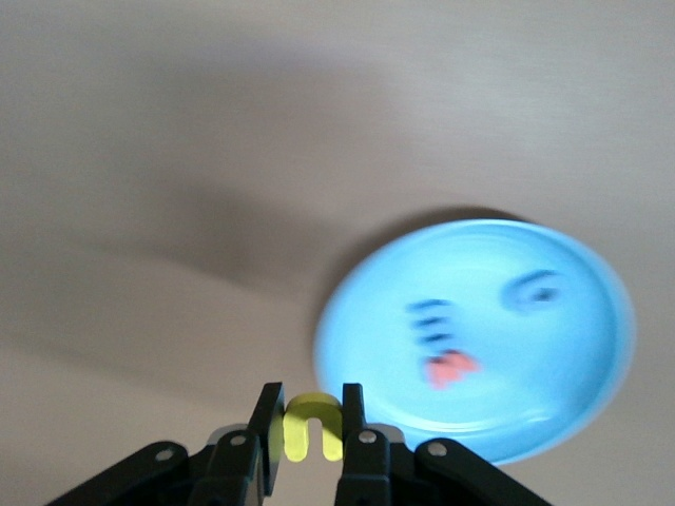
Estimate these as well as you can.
[request] Which is closer: the blue plate at pixel (x=570, y=412), the yellow letter at pixel (x=296, y=430)?
[reply] The yellow letter is the nearer one.
[request] If I'm looking through this camera, how far away is point (x=0, y=357)? Measure in inches.
[reply] Roughly 12.2in from the viewpoint.
[request] Point (x=29, y=135) closer than 6in to the lens?
[reply] No
[request] More than 20in between the camera and point (x=189, y=216)?
[reply] No
[request] I'm trying to tell which is farther from the camera, point (x=230, y=246) or point (x=460, y=222).
[reply] Point (x=230, y=246), I'd say.
[request] How far does the camera sit from point (x=368, y=164)? Measure in inches.
[reply] Its depth is about 9.4in.
[request] What is the depth value of point (x=269, y=273)? Measure in inches.
[reply] The depth is 10.7in.
[request] Determine the distance from the yellow letter at pixel (x=296, y=430) to point (x=269, y=273). Measure in inches.
[reply] Approximately 5.4in.
